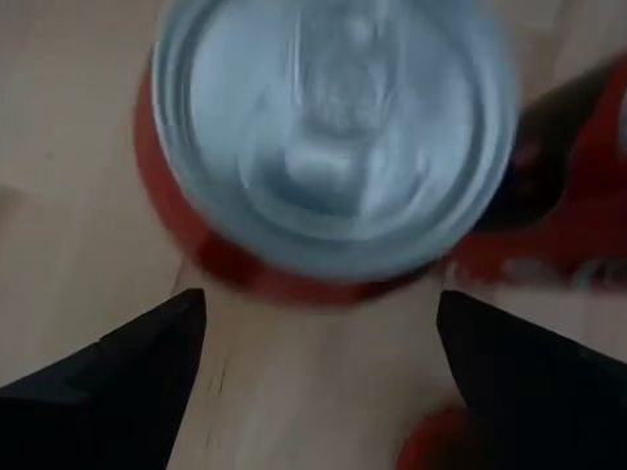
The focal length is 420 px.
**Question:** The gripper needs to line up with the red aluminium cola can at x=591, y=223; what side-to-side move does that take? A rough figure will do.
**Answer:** Right 6 cm

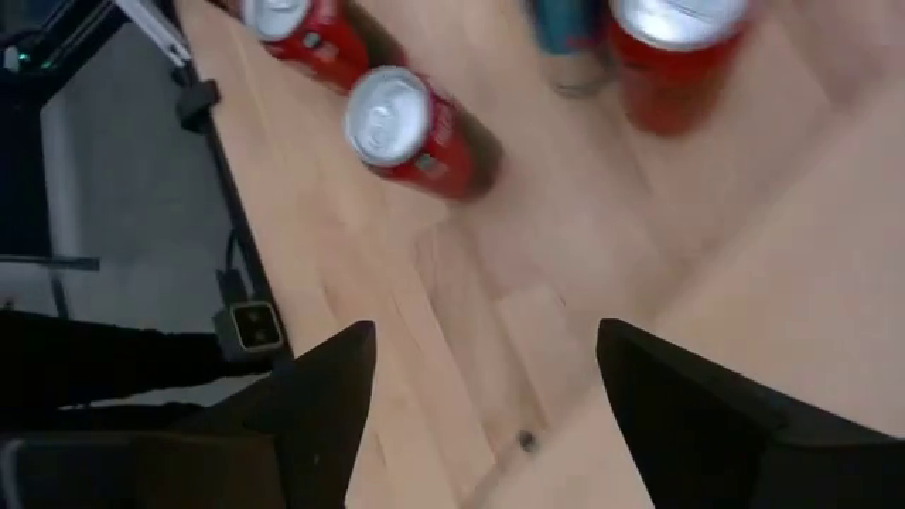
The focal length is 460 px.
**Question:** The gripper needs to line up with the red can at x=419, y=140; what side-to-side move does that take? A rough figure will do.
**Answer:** Left 3 cm

